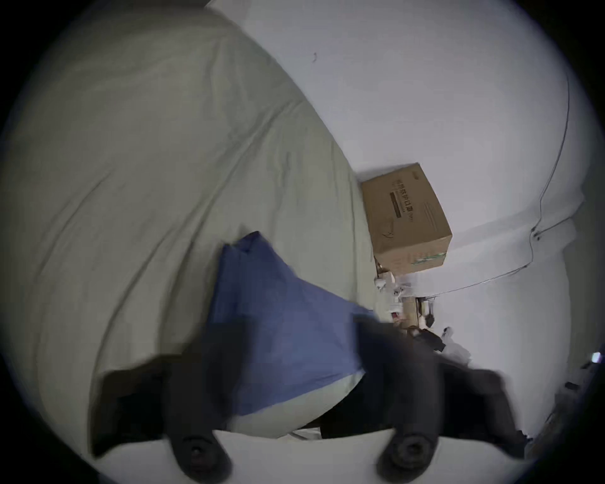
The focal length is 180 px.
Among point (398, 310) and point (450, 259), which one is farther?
point (450, 259)

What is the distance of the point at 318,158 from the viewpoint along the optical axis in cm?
52.4

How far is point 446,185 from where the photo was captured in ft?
3.856

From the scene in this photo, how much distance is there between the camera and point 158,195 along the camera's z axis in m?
0.117

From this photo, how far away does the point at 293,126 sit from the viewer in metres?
0.418

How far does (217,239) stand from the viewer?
16.5cm

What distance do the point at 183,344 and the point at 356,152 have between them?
1.260 meters

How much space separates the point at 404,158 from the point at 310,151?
0.961 meters

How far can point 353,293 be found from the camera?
49.9 centimetres

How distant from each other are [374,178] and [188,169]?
1.346 meters

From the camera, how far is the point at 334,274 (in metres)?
0.400

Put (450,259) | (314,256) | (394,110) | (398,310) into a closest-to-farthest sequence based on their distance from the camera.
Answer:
(314,256), (394,110), (398,310), (450,259)

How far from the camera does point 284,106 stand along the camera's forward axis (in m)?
0.406

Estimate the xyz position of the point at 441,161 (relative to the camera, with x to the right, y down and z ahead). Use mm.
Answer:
(1038, -608, 993)

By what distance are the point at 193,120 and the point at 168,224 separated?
13.7 centimetres

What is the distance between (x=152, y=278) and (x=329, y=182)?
53.7cm

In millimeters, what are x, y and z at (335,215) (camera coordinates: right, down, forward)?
(95, -80, 512)

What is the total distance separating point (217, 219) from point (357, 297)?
475mm

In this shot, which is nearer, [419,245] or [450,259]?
[419,245]

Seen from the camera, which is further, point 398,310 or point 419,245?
point 398,310

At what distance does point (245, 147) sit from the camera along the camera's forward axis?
0.231m

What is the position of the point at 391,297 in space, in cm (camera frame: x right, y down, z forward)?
(62.3, 38.7, 112.2)

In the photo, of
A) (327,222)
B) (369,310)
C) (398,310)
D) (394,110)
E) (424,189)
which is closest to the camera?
(327,222)
